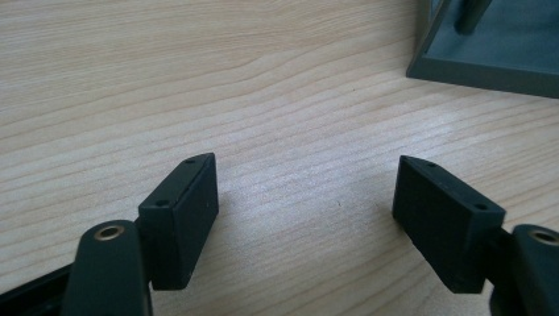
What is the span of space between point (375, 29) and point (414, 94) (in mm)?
49

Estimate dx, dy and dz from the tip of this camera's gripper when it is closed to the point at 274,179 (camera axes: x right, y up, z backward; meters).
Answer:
(-0.012, -0.001, -0.002)

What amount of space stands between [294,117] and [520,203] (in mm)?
98

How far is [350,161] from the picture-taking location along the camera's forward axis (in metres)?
0.120

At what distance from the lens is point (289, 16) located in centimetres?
16.6

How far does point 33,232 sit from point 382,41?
0.593 feet

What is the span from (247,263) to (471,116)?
0.121 m

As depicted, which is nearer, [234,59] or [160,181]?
[160,181]

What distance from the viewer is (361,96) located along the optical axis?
0.137m

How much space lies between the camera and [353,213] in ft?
0.359

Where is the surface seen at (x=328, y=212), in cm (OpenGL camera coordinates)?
(1.9, -2.1, -10.9)

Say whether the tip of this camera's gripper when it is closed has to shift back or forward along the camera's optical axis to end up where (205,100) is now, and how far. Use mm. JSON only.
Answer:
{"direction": "forward", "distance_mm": 20}

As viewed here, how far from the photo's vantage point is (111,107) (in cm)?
13.0

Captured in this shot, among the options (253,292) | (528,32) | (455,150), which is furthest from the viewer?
(528,32)

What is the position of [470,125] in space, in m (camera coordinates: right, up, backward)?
(0.088, 0.015, -0.131)

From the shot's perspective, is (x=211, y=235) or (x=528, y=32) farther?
(x=528, y=32)

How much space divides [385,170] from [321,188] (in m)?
0.029

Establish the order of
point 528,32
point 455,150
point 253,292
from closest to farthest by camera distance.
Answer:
point 253,292
point 455,150
point 528,32

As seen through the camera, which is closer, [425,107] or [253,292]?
[253,292]

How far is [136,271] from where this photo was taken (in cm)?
5.4

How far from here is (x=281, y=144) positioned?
123 millimetres

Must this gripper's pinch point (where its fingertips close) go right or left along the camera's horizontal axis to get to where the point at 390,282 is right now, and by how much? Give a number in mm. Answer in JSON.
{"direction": "right", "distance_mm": 29}

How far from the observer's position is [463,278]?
0.210 feet

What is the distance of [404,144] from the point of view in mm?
125

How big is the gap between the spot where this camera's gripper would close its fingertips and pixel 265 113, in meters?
0.036

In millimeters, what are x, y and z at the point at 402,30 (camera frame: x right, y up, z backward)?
(70, 73, -163)

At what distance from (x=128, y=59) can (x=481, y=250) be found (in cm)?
16.3
